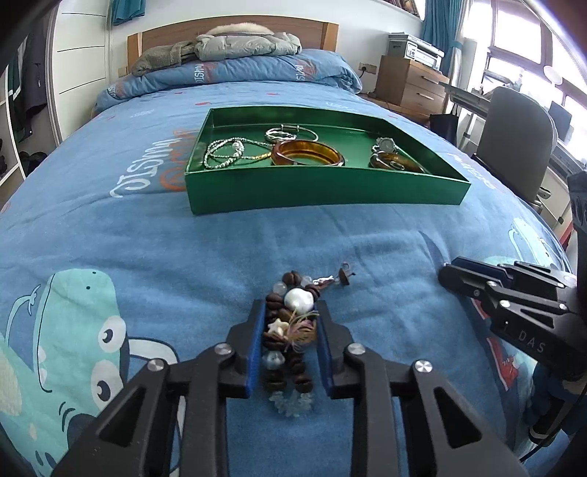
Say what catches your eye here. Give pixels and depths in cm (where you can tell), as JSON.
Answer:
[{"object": "beaded bracelet", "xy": [290, 330]}, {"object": "bedspread", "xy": [147, 239], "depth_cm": 14.1}, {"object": "green tray", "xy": [323, 189], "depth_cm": 16.8}]

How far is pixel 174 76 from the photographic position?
2.636ft

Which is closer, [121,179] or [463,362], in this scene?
[463,362]

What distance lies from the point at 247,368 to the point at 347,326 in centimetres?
6.6

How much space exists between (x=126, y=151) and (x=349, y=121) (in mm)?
365

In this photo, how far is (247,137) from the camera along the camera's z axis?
0.27 meters

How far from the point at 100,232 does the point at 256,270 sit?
143mm

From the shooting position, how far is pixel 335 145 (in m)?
0.28

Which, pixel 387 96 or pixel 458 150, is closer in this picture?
pixel 458 150

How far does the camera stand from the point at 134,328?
10.0cm

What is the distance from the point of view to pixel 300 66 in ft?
3.13

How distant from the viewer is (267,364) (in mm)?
97

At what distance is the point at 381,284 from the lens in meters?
0.13

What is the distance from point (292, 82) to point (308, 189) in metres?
1.14

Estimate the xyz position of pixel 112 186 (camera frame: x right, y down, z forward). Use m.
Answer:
(-0.193, -0.065, 0.182)

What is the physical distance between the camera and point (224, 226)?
0.506 feet

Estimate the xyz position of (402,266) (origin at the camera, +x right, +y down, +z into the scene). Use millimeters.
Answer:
(78, 13, 143)

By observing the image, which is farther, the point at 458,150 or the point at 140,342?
the point at 458,150
